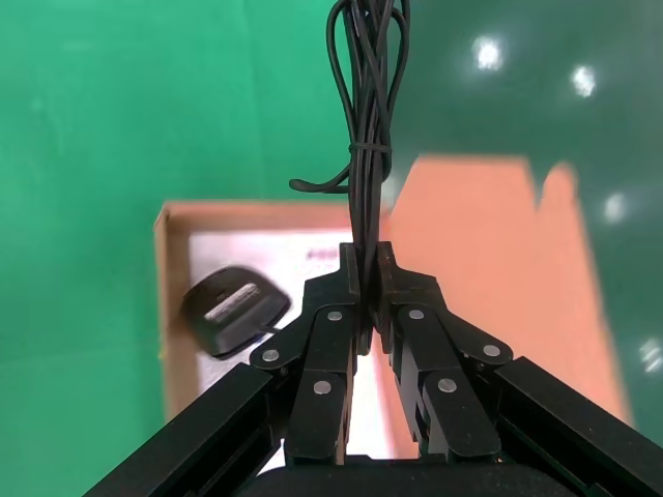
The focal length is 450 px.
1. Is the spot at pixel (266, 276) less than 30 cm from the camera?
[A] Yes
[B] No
B
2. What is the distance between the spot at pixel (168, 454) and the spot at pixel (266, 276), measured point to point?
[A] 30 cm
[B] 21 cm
A
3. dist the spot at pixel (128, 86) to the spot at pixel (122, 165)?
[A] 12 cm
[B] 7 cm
B
